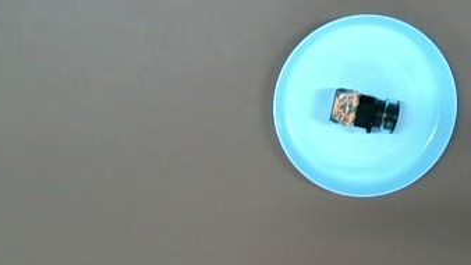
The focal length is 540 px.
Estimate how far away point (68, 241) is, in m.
0.618
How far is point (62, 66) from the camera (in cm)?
58.1
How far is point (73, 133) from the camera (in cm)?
59.4
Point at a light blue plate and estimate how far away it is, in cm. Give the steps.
Pixel: (374, 55)
Edge pixels: (300, 170), (430, 40)
Span in pixels = √((430 - 300)² + (170 - 40)²) = 184 px
Actual span ≈ 18.6 cm
Distance from the camera = focal length · actual span / span in pixels = 540 · 18.6 / 184 = 54.6 cm
